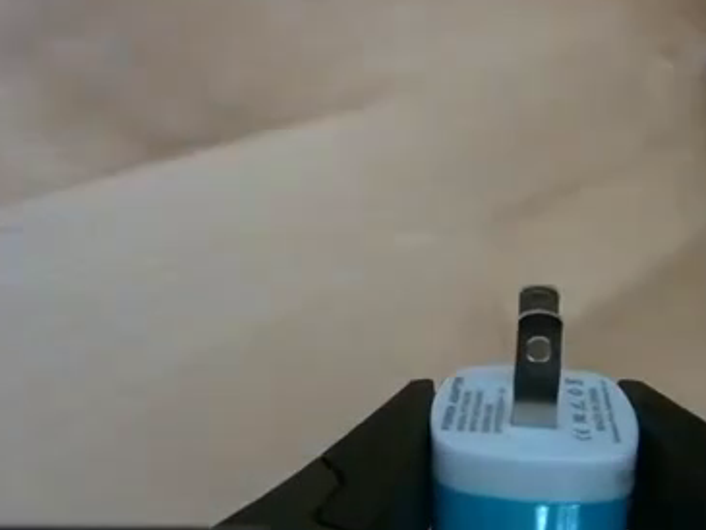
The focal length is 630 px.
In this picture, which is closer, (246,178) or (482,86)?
(246,178)

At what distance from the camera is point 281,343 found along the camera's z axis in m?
0.174

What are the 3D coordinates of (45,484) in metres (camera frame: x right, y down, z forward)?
(-0.066, 0.048, 0.147)

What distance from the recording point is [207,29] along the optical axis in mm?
169

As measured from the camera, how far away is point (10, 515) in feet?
0.472

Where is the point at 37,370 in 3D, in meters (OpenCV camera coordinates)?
(-0.067, 0.023, 0.148)

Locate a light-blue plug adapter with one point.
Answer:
(529, 496)

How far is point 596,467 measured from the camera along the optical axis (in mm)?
73

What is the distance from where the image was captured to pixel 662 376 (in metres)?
0.257

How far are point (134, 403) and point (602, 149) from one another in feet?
0.628

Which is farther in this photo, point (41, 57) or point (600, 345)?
point (600, 345)

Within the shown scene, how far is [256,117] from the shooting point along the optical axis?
0.174m

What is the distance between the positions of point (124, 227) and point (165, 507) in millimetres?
68

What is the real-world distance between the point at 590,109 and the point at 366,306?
128 millimetres

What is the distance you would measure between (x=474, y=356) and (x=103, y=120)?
126 mm

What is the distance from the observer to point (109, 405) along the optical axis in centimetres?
15.4

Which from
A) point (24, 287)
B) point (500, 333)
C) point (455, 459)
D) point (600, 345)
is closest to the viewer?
point (455, 459)

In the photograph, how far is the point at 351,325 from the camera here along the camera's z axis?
18.5 centimetres
